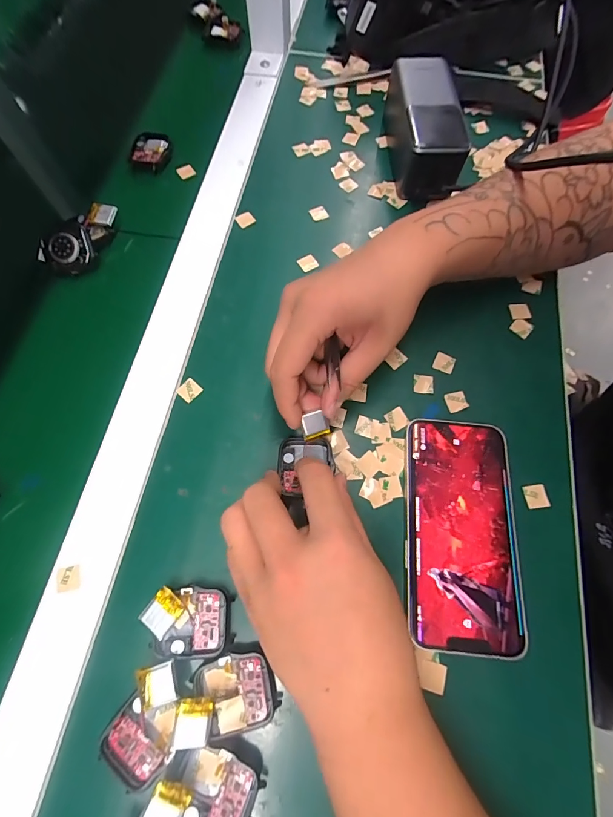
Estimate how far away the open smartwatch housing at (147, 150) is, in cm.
36.9
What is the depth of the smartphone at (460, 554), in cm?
24.3
